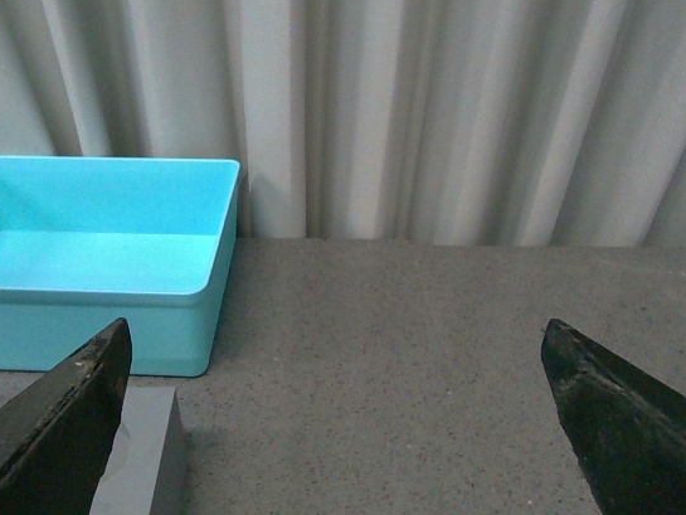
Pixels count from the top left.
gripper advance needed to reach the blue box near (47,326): 222 millimeters.
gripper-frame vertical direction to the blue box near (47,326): Down.
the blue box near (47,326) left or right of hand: Left.
